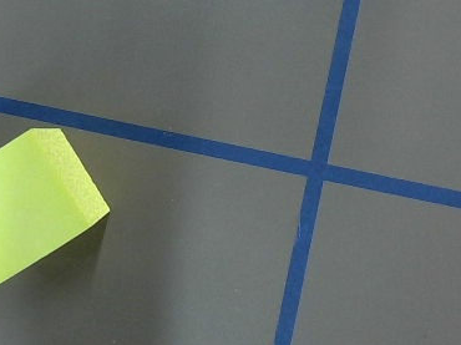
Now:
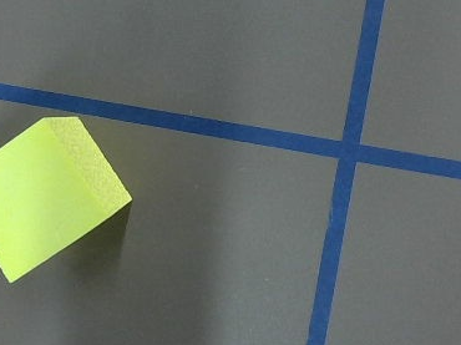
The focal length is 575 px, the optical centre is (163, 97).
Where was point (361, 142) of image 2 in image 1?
[329, 162]
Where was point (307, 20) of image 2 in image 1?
[282, 46]
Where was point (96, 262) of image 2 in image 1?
[72, 271]
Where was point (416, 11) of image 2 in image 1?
[382, 42]
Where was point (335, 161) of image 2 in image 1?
[304, 179]
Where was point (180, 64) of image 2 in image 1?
[161, 82]
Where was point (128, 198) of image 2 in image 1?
[107, 209]
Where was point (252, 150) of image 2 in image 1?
[226, 166]
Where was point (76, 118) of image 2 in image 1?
[59, 130]
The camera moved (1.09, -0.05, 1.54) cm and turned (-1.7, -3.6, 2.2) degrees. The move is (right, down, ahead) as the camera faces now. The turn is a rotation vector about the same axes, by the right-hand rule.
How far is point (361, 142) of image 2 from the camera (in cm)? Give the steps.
Match in image 1: (329, 162)
Lens distortion: small
Without the rotation = (329, 162) rotated by (1.7, 3.6, -2.2) degrees = (370, 139)
Disparity in x = 370 - 361 = 9 px, too small to triangulate
Depth by eye: about 32.7 cm
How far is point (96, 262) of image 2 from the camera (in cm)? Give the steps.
Match in image 1: (72, 271)
Lens distortion: small
Without the rotation = (72, 271) rotated by (1.7, 3.6, -2.2) degrees = (116, 254)
Disparity in x = 116 - 96 = 20 px
Pixels from centre = 116 - 163 = -47 px
Depth = (focal length * move right - pixels from centre * move ahead) / disparity = (575 * 1.09 - (-47) * 1.54) / 20 = (626.75 - (-72.38)) / 20 = 699.13 / 20 = 35.0 cm
